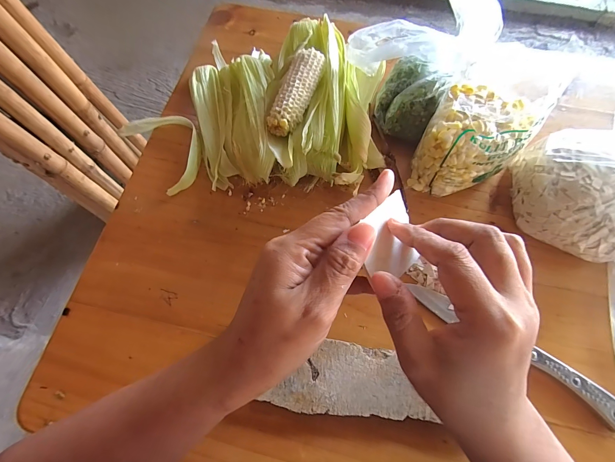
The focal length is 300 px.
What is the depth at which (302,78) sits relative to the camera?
322mm

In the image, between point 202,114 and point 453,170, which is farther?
point 202,114

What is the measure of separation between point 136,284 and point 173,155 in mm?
159

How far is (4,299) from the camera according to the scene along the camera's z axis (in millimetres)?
1060

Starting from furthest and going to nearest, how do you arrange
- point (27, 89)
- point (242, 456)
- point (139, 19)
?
point (139, 19), point (27, 89), point (242, 456)

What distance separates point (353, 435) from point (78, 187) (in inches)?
36.15

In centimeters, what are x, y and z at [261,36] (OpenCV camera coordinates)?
(-6.8, -28.5, 44.2)

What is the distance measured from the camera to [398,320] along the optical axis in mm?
168

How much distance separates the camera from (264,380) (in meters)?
0.170

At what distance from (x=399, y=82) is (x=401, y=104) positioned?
1.11 inches

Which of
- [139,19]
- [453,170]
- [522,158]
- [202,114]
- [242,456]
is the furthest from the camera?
[139,19]

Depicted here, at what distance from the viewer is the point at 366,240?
0.170m

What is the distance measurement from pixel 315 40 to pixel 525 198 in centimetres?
29.5

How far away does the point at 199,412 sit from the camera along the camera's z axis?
0.174 metres

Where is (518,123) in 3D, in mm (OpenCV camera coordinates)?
(195, -99, 277)

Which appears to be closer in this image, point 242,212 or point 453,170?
point 453,170

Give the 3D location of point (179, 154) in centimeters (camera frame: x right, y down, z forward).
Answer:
(-15.7, -9.4, 37.0)

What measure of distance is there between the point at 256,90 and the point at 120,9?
1975 millimetres

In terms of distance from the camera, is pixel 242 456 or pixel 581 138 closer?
pixel 242 456

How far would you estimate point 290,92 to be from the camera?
0.317 metres

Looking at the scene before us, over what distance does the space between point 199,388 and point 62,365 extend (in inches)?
8.31

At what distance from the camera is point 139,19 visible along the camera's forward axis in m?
1.673

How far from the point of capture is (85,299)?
307 millimetres
